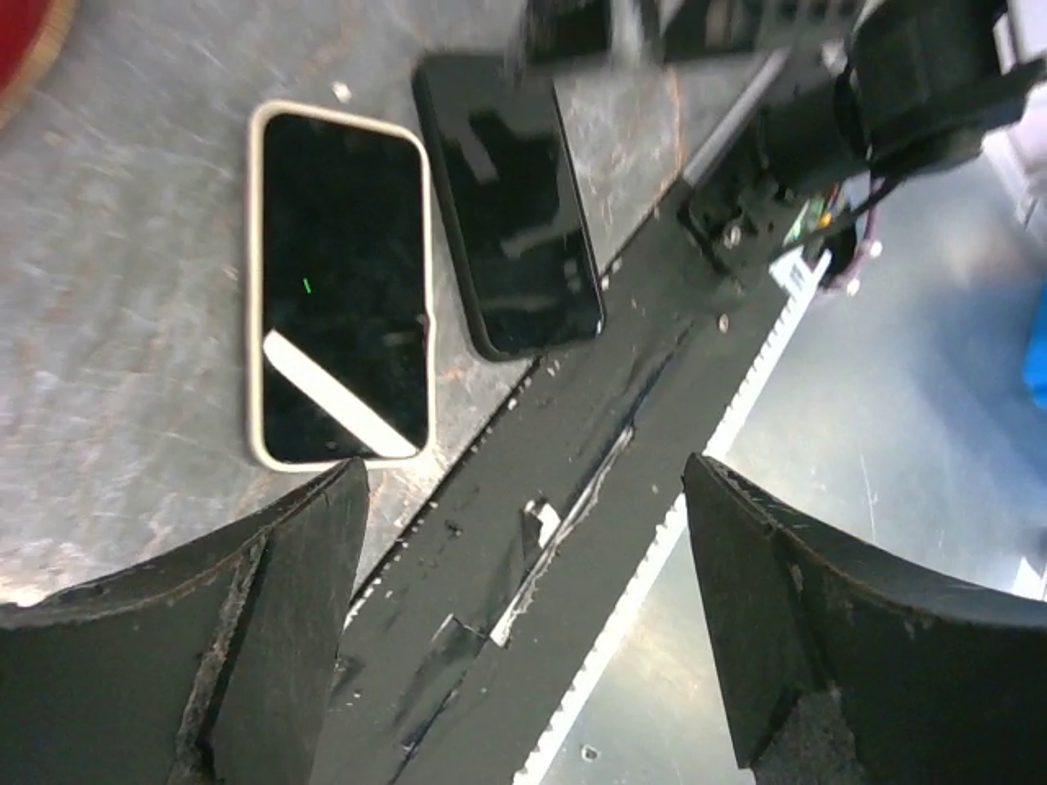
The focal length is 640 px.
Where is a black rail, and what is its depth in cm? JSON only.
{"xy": [557, 491], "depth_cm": 32.2}
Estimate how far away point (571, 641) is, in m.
0.317
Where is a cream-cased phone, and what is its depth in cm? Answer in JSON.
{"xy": [339, 311], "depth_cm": 26.5}
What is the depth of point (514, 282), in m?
0.310
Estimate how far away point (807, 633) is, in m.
0.083
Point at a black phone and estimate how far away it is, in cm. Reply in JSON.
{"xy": [507, 205], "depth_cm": 31.2}
